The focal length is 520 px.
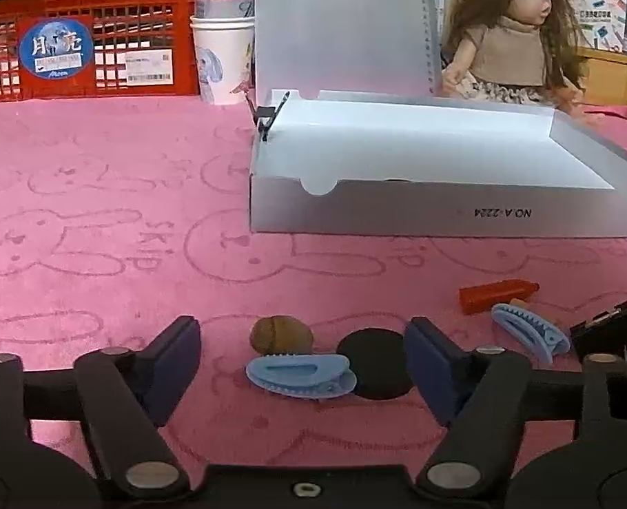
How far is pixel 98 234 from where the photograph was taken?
28.5cm

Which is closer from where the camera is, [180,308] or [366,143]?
[180,308]

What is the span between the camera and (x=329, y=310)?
0.238 meters

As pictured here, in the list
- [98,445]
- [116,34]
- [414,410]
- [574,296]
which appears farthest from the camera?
[116,34]

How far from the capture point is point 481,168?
40.2cm

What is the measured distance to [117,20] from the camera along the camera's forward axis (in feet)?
1.803

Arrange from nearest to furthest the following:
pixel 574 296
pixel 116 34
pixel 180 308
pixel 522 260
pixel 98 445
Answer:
pixel 98 445 → pixel 180 308 → pixel 574 296 → pixel 522 260 → pixel 116 34

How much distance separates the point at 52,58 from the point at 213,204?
41.9 centimetres

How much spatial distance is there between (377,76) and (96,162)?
1.109 ft

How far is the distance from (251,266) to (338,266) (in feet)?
0.149

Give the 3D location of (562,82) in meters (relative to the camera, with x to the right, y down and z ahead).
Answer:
(0.305, -0.202, 0.547)

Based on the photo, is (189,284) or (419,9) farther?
(419,9)

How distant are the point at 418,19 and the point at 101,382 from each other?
59.7 centimetres

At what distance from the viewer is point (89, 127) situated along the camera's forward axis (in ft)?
1.543

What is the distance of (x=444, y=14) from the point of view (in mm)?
606

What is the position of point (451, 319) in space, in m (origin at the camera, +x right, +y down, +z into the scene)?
(0.064, 0.031, 0.234)

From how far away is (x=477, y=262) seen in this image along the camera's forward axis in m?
0.278

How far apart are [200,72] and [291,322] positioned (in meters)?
0.435

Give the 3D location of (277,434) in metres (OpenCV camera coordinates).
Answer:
(-0.012, 0.064, 0.174)

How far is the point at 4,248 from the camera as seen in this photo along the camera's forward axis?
0.262 meters

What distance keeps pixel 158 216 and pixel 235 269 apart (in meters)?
0.077

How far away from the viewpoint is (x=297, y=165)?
385 millimetres
